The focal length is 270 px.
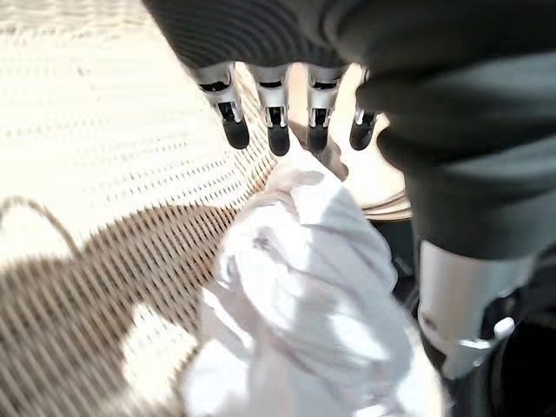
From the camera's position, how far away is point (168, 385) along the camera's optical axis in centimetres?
17.5

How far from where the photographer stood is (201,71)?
0.09 m

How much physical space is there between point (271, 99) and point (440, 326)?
0.12 metres

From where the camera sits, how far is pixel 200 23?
0.07 meters

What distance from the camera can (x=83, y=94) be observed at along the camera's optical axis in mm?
218

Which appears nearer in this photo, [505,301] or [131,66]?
[505,301]

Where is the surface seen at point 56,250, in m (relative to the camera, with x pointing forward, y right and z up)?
(0.168, -0.140, -0.019)

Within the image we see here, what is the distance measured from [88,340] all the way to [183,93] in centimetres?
22.7

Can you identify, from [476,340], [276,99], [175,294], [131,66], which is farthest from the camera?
[131,66]

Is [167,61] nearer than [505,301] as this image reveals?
No

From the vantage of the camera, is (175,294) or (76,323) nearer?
(76,323)

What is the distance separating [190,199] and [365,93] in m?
0.20

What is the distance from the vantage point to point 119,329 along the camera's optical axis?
0.559ft

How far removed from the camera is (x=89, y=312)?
0.541 ft

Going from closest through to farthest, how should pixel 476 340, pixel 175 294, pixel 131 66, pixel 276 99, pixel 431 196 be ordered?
1. pixel 431 196
2. pixel 476 340
3. pixel 276 99
4. pixel 175 294
5. pixel 131 66

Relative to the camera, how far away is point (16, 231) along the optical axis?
0.16 metres

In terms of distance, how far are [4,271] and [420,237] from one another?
0.21 m

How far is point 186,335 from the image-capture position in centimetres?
19.0

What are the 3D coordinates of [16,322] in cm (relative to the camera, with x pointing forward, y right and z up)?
(14.4, -14.4, -5.5)

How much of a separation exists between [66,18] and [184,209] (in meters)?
0.18

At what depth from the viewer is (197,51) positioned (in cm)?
8.0

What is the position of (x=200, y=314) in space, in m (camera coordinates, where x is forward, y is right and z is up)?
(0.200, -0.062, -0.069)
